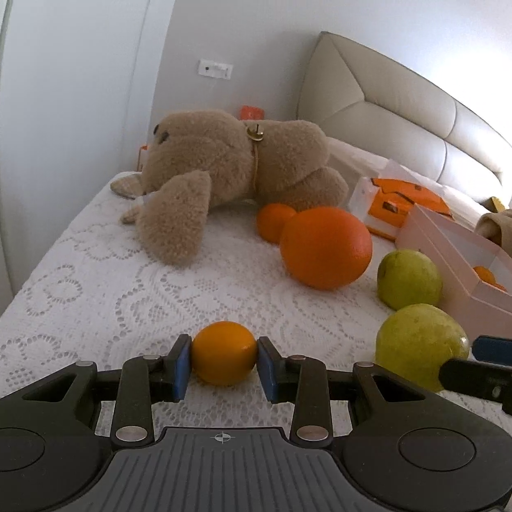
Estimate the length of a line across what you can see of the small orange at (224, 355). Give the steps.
Physical span ≈ 3.1 cm
Endpoints: (224, 321), (224, 387)
Span in the image = 387 - 321 = 66 px
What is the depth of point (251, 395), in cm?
15.1
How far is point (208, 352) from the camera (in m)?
0.133
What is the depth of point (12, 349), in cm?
13.3
